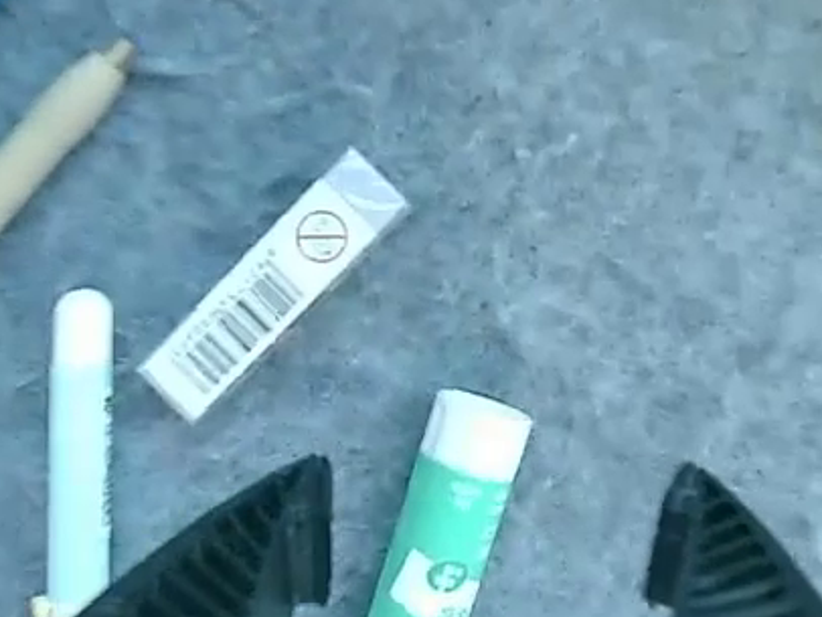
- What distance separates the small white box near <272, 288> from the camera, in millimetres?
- 175 mm.
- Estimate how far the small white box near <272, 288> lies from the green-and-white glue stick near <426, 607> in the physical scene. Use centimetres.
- 6.8 cm.
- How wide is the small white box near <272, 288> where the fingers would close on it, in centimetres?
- 1.6 cm.
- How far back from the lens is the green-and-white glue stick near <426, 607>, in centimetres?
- 17.5 cm.
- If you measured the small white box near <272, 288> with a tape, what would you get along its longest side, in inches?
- 2.4 in.
